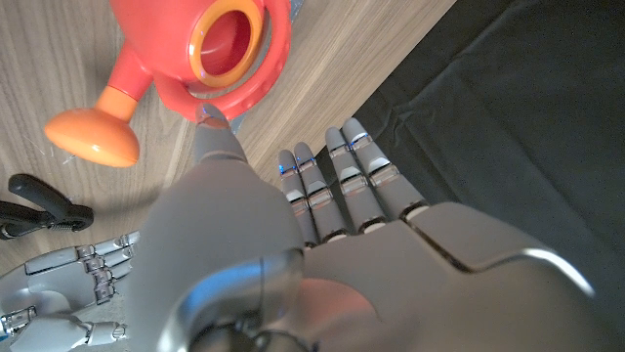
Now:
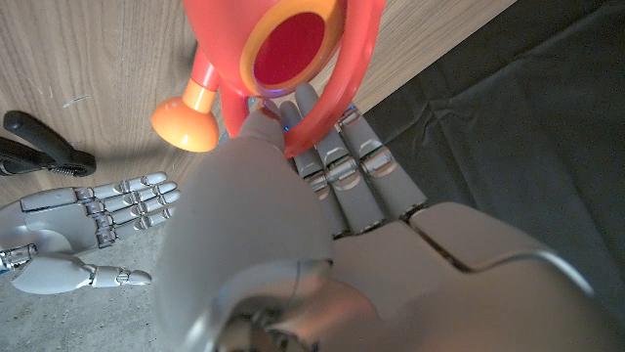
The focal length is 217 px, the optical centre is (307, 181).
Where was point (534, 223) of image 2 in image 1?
[505, 195]
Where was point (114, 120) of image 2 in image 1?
[109, 170]
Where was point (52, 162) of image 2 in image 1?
[51, 219]
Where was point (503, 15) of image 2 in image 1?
[435, 27]
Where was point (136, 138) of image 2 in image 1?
[130, 184]
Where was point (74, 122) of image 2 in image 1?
[73, 177]
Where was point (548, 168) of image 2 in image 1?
[502, 143]
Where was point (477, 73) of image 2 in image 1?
[426, 77]
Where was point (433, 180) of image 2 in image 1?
[410, 176]
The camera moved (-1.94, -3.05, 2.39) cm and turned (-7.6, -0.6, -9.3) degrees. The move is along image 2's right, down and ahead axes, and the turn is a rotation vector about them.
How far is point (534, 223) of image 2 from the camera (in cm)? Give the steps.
Same point in image 1: (505, 195)
Lens distortion: small
Without the rotation = (505, 195) rotated by (7.6, 0.6, 9.3) degrees = (505, 198)
Parallax in x = 505 - 534 = -29 px
Pixels from centre = 505 - 307 = 198 px
Depth = (focal length * move right - pixels from centre * move ahead) / parallax = (217 * (-1.94) - 198 * 2.39) / (-29) = (-420.98 - 473.22) / (-29) = -894.2 / (-29) = 30.8 cm
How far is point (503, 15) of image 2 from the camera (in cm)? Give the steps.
Same point in image 1: (435, 27)
Lens distortion: small, but non-square pixels can throw off triangulation
Depth by eye ~ 32.3 cm
